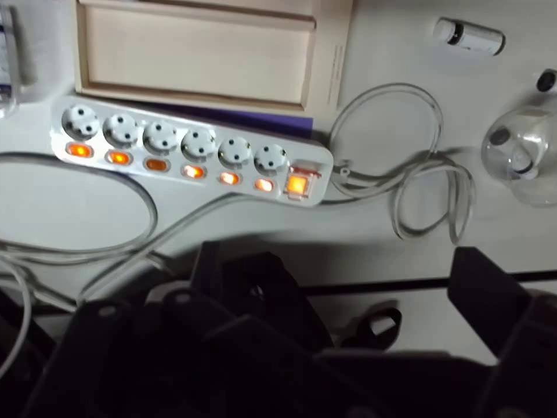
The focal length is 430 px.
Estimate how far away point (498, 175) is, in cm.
56.7
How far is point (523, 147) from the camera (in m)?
0.543
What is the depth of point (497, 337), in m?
0.132
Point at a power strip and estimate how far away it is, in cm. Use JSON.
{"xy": [133, 141], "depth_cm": 48.3}
